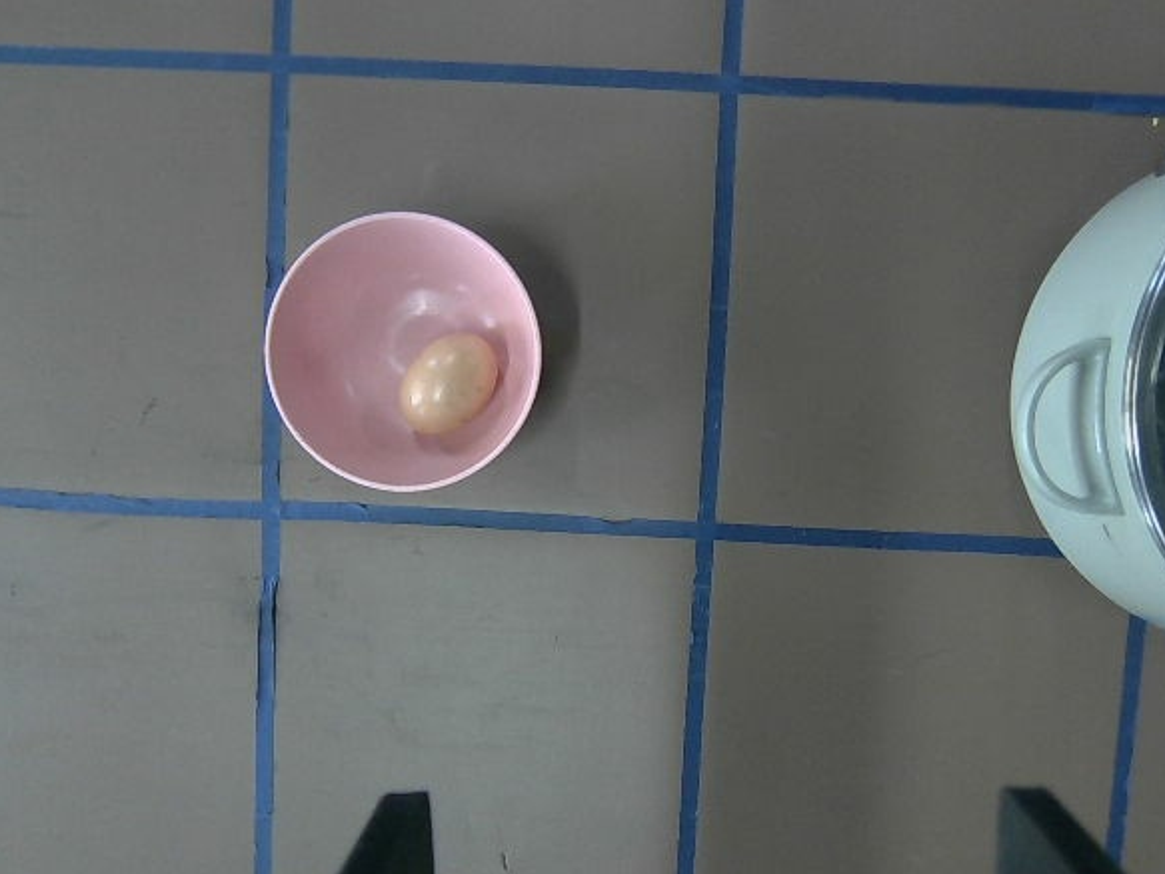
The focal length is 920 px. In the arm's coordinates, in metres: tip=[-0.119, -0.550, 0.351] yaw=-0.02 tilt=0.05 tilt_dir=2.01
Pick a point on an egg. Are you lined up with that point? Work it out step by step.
Egg: at (448, 383)
Spot straight below the gripper: (673, 544)
Gap right in the image ≈ -0.114 m
Gap up in the image ≈ 0.088 m
Image right, in the arm's axes = (cos(yaw), sin(yaw)) = (cos(-0.02), sin(-0.02)) = (1.000, -0.020)
Image up, in the arm's axes = (-sin(yaw), cos(yaw)) = (0.020, 1.000)
Move = gap right × image right + gap up × image up = -0.114 × (1.000, -0.020) + 0.088 × (0.020, 1.000) = (-0.112, 0.090) m
Goal = tip + move = (-0.119, -0.550) + (-0.112, 0.090) = (-0.231, -0.460) m
Length of the move = √((-0.112)² + 0.090²) = 0.144 m
Lined up (within 0.02 m)? 0.144 ≥ 0.02, so no
